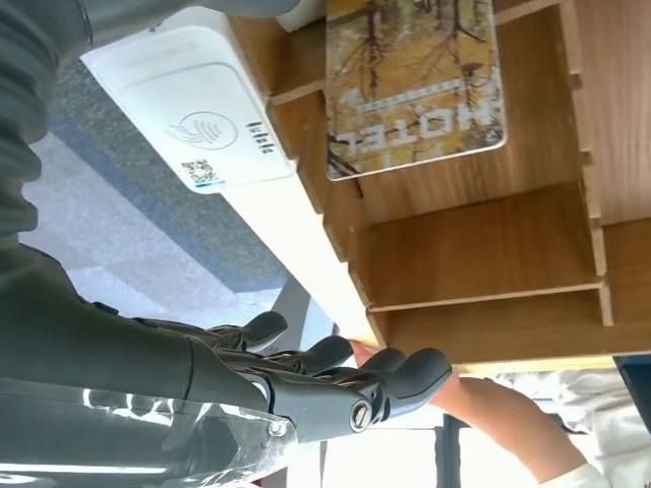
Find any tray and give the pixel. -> <532, 244>
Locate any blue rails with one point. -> Not in frame.
